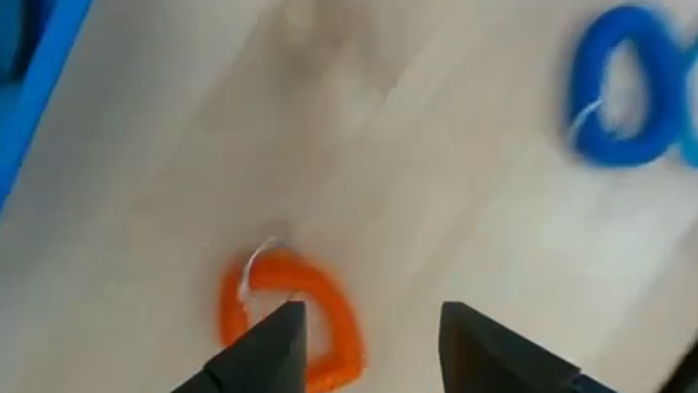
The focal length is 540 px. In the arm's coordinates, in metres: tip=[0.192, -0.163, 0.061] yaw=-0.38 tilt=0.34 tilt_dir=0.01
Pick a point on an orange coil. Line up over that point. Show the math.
Orange coil: pixel (280, 271)
Spot straight below the gripper: (284, 245)
Error right in the picture ≈ -0.002 m
Error up in the picture ≈ -0.007 m
Picture right, in the arm's axes = (cos(yaw), sin(yaw)) = (cos(-0.38), sin(-0.38)) = (0.929, -0.371)
Picture up, in the arm's axes = (-sin(yaw), cos(yaw)) = (0.371, 0.929)
Move = error right · picture right + error up · picture up = -0.002 · (0.929, -0.371) + (-0.007) · (0.371, 0.929) = (-0.004, -0.006) m
Target = tip + move = (0.192, -0.163) + (-0.004, -0.006) = (0.188, -0.169) m
Distance to move = √((-0.004)² + (-0.006)²) = 0.007 m
Lined up to begin with (within 0.02 m)? 0.007 < 0.02, so yes
